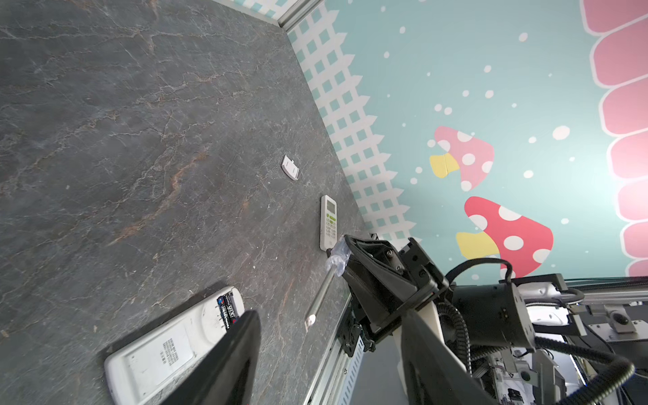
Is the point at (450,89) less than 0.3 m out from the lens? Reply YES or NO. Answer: NO.
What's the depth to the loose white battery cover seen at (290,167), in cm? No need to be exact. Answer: 53 cm.
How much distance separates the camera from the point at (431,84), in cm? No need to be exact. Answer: 62 cm.
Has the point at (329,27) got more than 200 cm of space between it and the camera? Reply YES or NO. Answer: NO.
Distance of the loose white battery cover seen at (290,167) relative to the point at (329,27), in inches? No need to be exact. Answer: 18 in.
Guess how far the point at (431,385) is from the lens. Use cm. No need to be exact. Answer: 7 cm.
